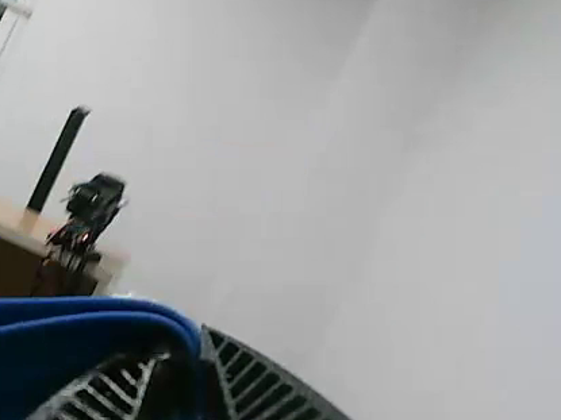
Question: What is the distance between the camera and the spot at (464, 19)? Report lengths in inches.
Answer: About 73.7 in.

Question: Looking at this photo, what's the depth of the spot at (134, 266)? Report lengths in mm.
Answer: About 2009 mm.

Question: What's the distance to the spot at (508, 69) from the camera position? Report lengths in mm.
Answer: About 1525 mm.

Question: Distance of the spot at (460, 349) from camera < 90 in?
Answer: Yes.

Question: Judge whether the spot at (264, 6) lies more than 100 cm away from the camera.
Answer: Yes.

